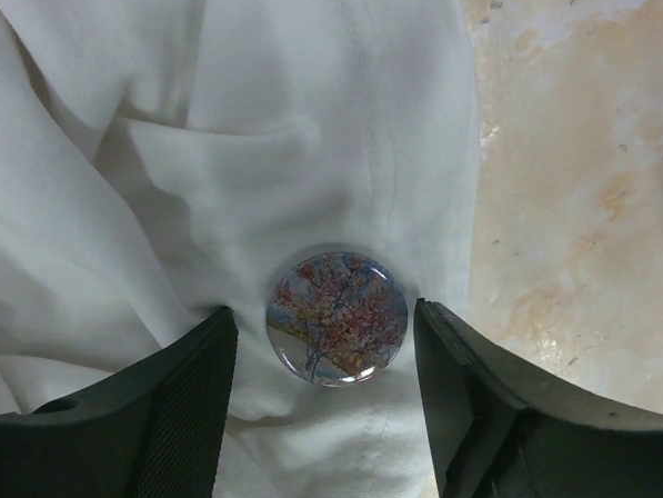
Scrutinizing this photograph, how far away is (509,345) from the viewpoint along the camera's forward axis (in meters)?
0.170

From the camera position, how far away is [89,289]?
14.0 cm

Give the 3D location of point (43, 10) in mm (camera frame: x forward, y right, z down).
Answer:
(97, -59, -49)

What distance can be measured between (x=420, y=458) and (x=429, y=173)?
102mm

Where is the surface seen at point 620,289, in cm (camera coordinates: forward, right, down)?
(16.7, 10.1, 1.4)

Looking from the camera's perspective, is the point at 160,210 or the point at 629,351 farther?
the point at 629,351

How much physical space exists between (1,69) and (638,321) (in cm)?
20.4

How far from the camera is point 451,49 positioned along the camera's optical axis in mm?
126

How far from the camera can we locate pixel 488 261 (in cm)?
15.7

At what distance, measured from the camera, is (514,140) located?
14.3cm

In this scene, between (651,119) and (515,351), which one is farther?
(515,351)

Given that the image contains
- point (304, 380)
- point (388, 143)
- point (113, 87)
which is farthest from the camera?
point (304, 380)

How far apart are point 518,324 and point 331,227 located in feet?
0.255

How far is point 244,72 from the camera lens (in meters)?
0.116

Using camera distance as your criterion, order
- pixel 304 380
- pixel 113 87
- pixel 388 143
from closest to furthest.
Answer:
pixel 113 87, pixel 388 143, pixel 304 380

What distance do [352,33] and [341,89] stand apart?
1.4 cm

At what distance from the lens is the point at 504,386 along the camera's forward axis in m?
0.086

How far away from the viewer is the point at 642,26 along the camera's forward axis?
13.5 cm

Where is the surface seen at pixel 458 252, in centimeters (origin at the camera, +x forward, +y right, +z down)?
(14.9, 3.9, 0.1)

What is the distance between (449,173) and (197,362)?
87 millimetres

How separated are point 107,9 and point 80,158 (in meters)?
0.033

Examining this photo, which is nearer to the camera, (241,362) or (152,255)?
(152,255)

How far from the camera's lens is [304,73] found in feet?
0.395
